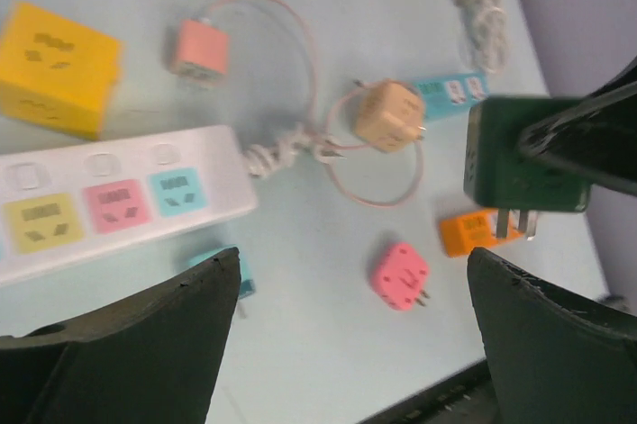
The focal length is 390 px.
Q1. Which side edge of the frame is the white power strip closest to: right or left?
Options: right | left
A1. left

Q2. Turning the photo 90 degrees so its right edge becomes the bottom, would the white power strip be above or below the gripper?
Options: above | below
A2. above

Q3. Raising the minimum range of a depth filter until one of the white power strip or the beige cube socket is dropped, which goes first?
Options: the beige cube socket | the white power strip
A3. the white power strip

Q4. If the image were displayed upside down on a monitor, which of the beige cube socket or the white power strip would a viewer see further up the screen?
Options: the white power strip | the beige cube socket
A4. the white power strip

